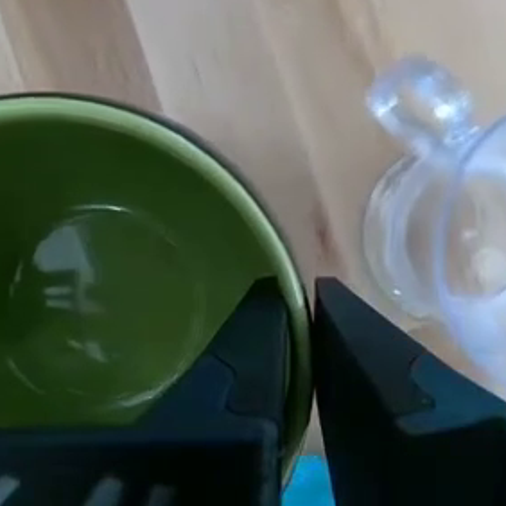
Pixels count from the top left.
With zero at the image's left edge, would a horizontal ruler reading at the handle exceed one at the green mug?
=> yes
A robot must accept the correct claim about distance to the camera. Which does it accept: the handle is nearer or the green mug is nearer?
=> the green mug is nearer
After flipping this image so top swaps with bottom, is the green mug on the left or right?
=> left
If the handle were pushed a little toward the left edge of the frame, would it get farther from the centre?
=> no
